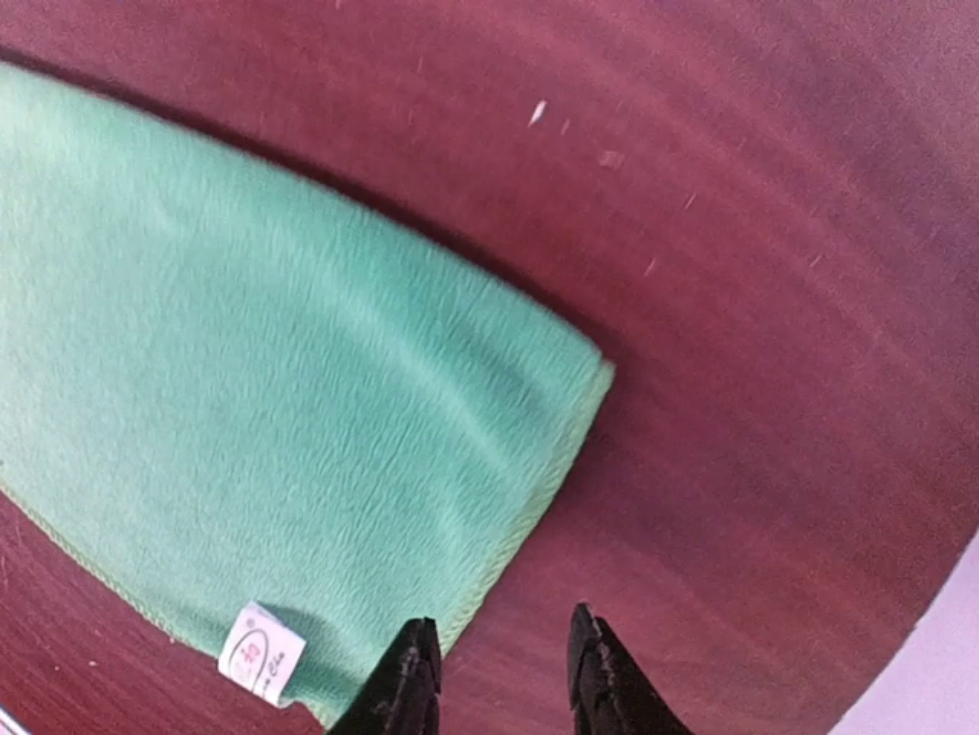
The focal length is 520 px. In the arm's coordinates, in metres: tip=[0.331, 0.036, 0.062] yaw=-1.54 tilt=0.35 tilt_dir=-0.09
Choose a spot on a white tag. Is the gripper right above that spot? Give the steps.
White tag: at (260, 657)
Where the gripper would land: (496, 536)
Gap right in the image ≈ -0.082 m
Gap up in the image ≈ -0.048 m
Image right, in the arm's axes = (cos(yaw), sin(yaw)) = (cos(-1.54), sin(-1.54)) = (0.031, -1.000)
Image up, in the arm's axes = (-sin(yaw), cos(yaw)) = (1.000, 0.031)
Move = gap right × image right + gap up × image up = -0.082 × (0.031, -1.000) + (-0.048) × (1.000, 0.031) = (-0.051, 0.081) m
Goal = tip + move = (0.331, 0.036) + (-0.051, 0.081) = (0.280, 0.117) m
Distance to move = √((-0.051)² + 0.081²) = 0.096 m
Lined up (within 0.02 m)? 0.096 ≥ 0.02, so no
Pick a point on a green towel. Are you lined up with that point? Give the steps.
Green towel: at (269, 398)
Where the gripper would land: (496, 536)
Gap right in the image ≈ -0.066 m
Gap up in the image ≈ 0.042 m
Image right, in the arm's axes = (cos(yaw), sin(yaw)) = (cos(-1.54), sin(-1.54)) = (0.031, -1.000)
Image up, in the arm's axes = (-sin(yaw), cos(yaw)) = (1.000, 0.031)
Move = gap right × image right + gap up × image up = -0.066 × (0.031, -1.000) + 0.042 × (1.000, 0.031) = (0.040, 0.067) m
Goal = tip + move = (0.331, 0.036) + (0.040, 0.067) = (0.371, 0.103) m
Distance to move = √(0.040² + 0.067²) = 0.078 m
Lined up (within 0.02 m)? 0.078 ≥ 0.02, so no
